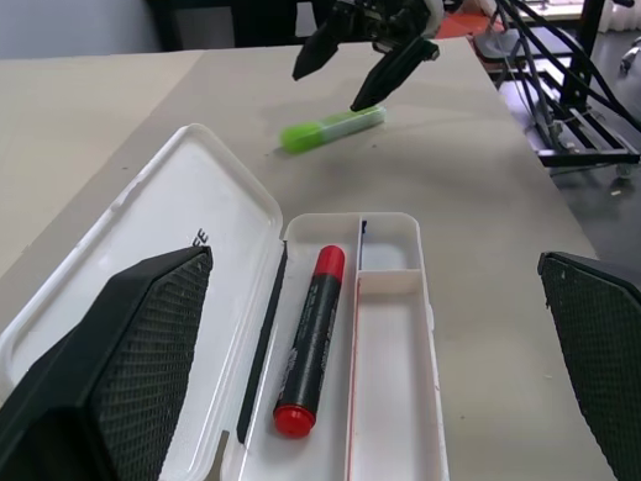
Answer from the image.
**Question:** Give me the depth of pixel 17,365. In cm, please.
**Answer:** 16.2 cm.

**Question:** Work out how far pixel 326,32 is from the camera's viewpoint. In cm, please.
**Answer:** 40.5 cm.

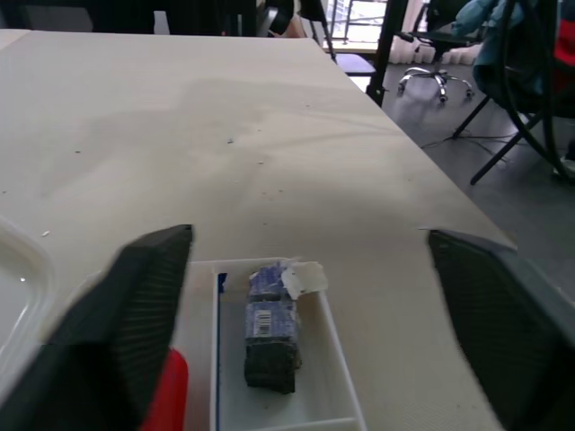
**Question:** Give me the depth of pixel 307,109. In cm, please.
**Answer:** 32.5 cm.

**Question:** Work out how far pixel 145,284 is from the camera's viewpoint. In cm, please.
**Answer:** 6.7 cm.

